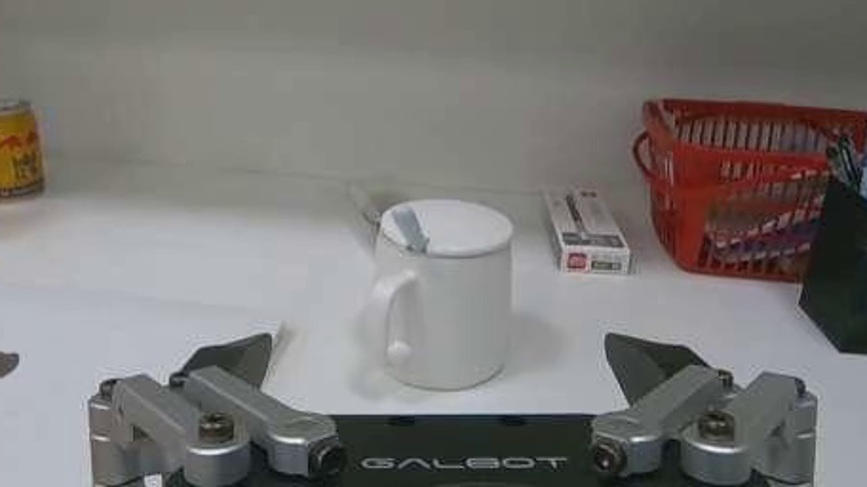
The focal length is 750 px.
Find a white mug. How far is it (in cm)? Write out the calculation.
Pixel: (440, 301)
Opposite edges: (430, 386), (452, 201)
Apparent size = √((452 - 430)² + (386 - 201)²) = 186 px
Actual size ≈ 11.9 cm
Depth = focal length · actual size / apparent size = 750 · 11.9 / 186 = 48.0 cm
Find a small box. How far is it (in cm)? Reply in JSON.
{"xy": [586, 238], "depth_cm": 64.2}
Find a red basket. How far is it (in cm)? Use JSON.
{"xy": [734, 172], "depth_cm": 58.6}
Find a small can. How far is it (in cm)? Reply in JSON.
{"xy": [0, 124], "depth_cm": 70.3}
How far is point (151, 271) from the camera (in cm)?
60.5
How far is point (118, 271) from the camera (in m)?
0.603
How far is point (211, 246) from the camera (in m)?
0.656
